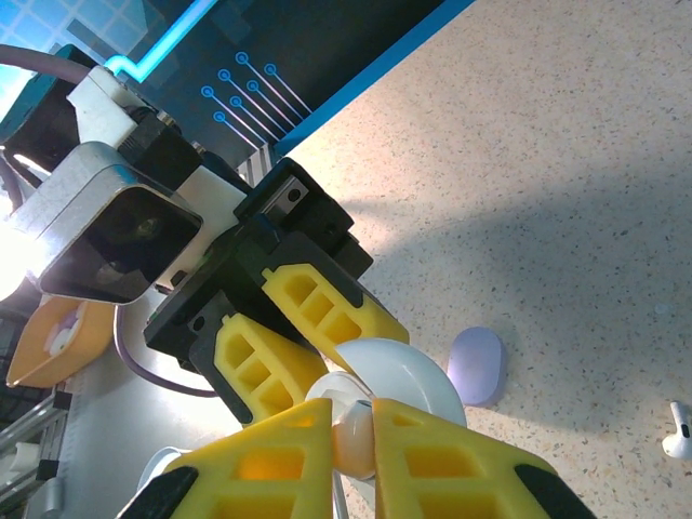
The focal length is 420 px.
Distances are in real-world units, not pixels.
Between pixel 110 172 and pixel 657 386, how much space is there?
32.1 centimetres

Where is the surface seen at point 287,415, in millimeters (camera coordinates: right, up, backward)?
(-12, -29, -81)

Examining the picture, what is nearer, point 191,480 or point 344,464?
point 191,480

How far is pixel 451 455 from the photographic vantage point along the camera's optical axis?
0.233 ft

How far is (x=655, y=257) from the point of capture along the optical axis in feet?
0.98

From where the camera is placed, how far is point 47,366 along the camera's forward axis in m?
0.70

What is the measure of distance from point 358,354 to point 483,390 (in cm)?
22.1

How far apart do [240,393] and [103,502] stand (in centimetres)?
56.6

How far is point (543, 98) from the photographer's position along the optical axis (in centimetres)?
41.7

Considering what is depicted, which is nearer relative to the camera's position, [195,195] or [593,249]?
[195,195]

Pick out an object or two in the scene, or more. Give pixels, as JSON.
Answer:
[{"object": "loose white earbud", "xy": [681, 431]}]

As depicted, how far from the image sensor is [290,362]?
0.15m

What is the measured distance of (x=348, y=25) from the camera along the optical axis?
608mm

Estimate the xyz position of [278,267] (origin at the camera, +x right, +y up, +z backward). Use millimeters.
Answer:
(-25, -1, -157)

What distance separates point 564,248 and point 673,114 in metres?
0.14

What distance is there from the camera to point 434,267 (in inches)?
16.06

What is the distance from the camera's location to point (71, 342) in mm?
677

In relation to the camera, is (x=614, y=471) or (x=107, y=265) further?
(x=614, y=471)
